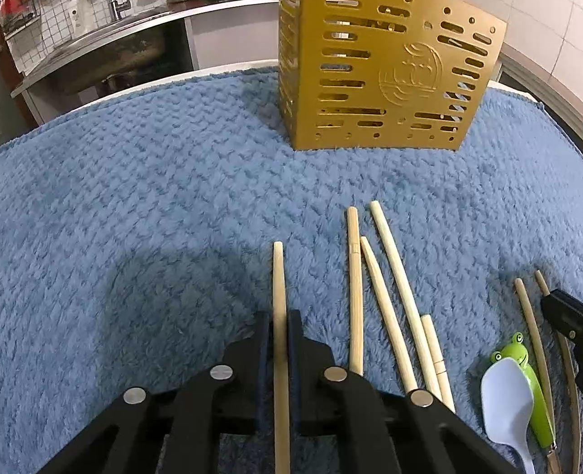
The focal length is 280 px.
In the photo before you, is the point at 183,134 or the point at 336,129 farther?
the point at 183,134

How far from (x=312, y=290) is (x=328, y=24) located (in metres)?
0.142

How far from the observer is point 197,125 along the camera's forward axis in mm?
208

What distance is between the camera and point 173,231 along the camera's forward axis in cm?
15.1

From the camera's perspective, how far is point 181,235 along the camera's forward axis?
149 millimetres

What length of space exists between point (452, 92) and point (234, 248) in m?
0.195

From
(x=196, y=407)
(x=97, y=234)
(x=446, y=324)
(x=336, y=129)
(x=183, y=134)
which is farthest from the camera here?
(x=183, y=134)

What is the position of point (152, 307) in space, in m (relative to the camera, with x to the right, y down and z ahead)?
(-0.070, 0.035, 0.125)

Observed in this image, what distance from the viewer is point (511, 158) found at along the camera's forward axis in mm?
218

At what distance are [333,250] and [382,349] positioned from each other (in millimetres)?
58

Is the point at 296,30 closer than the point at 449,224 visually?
Yes

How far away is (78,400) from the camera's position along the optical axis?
92 mm

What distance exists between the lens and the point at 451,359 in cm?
11.5

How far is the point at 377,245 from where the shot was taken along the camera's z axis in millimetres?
149

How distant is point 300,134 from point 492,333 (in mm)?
174

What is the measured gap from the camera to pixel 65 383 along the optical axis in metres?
0.096

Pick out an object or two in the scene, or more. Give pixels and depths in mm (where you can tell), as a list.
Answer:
- blue towel (121, 217): 156 mm
- bamboo chopstick (278, 276): 134 mm
- white spoon (506, 402)
- gold perforated utensil holder (384, 68): 144 mm

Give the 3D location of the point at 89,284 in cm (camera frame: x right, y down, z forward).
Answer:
(-11.7, 2.6, 12.9)
